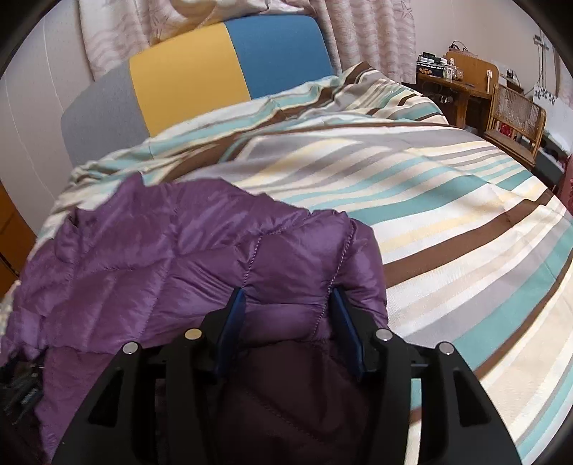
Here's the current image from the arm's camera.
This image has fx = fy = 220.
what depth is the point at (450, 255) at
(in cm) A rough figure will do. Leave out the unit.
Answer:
13
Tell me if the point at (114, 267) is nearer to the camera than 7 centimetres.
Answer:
No.
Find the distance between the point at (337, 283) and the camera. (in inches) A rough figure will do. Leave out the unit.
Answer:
4
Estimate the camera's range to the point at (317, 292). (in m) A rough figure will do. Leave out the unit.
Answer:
0.11
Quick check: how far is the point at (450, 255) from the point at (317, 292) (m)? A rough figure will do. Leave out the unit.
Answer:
0.11
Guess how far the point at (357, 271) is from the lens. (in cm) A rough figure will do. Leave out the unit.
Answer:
10
